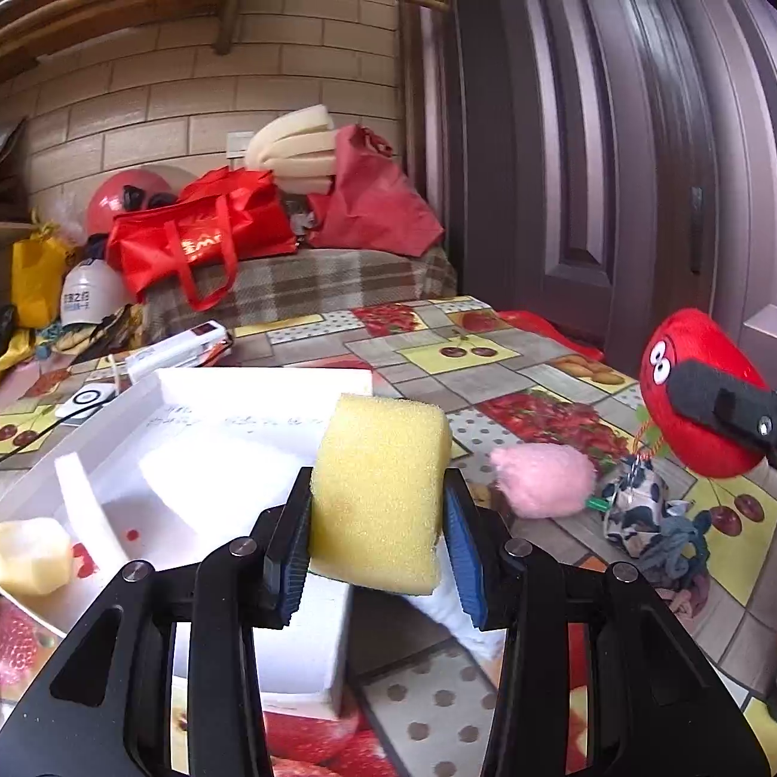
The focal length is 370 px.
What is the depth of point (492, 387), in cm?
41.6
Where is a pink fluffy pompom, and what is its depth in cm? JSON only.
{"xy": [541, 482], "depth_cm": 20.7}
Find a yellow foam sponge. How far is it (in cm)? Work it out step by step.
Position in the image: (380, 491)
Edges: (311, 488), (442, 500)
Apparent size = sqrt((442 - 311)^2 + (500 - 488)^2) = 132 px
True size: about 3.9 cm
Distance from the camera = focal length * true size / apparent size = 370 * 3.9 / 132 = 10.9 cm
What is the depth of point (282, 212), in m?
0.741
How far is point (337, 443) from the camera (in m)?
0.114
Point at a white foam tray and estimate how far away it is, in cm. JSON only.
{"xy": [263, 383], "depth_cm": 36.6}
